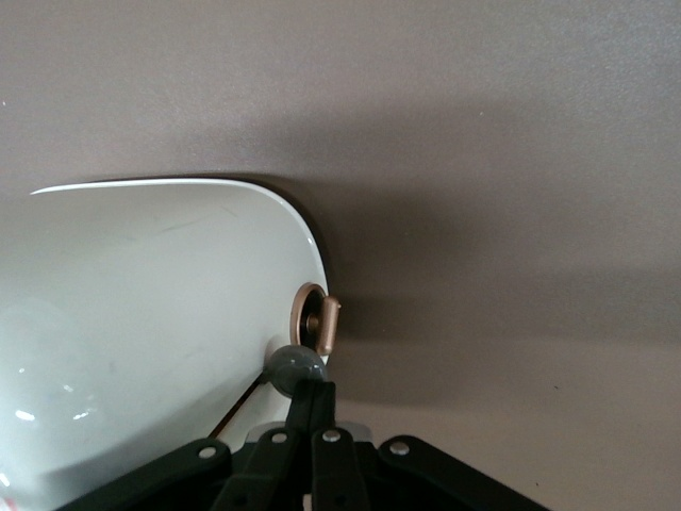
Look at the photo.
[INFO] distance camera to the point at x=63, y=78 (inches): 9.8
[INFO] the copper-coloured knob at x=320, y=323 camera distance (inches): 7.6
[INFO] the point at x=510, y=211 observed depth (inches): 7.8
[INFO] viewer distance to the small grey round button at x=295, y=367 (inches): 6.2
